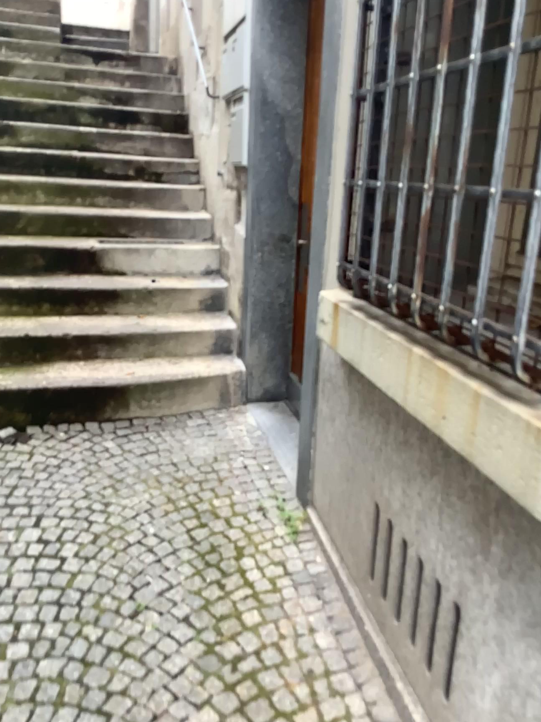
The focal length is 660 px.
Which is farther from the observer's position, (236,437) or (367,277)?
(236,437)

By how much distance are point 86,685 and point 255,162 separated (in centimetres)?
232

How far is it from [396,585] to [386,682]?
9.1 inches

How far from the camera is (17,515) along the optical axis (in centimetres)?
222

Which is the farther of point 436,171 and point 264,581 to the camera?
point 264,581

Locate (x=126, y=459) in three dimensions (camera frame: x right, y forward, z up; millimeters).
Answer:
(-579, 2648, -397)

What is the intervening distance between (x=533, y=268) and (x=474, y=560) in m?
0.58

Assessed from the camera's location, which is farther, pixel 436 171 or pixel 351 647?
pixel 351 647

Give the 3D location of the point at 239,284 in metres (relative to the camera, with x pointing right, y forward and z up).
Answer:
(-0.16, 3.41, 0.40)

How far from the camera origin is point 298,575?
77.1 inches

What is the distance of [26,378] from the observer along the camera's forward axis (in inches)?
113

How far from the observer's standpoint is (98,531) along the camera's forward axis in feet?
7.07

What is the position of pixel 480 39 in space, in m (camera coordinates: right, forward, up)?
(0.33, 1.01, 0.50)

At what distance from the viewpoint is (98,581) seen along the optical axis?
1.93 meters

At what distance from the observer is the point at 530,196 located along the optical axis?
36.0 inches

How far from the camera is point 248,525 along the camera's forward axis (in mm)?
2200

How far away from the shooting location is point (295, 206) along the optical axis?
2.95m

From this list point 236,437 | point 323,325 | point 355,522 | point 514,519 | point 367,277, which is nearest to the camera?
point 514,519

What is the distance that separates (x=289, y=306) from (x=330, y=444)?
121cm

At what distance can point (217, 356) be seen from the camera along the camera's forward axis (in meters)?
3.33

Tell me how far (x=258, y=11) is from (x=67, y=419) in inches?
79.3

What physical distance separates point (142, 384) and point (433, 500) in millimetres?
2039

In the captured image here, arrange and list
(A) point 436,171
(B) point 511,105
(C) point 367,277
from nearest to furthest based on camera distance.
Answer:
(B) point 511,105
(A) point 436,171
(C) point 367,277
